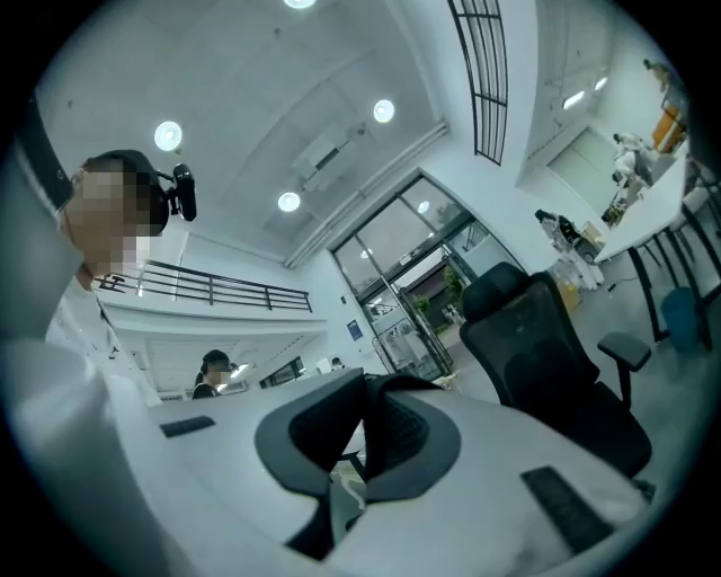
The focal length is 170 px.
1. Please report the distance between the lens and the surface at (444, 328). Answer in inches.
around 168 in
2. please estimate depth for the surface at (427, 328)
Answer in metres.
around 3.83 m
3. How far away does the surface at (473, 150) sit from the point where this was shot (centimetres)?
around 308 cm
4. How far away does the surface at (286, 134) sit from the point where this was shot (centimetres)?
around 304 cm
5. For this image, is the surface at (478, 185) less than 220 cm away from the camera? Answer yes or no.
no
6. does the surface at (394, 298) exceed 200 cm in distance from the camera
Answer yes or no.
yes
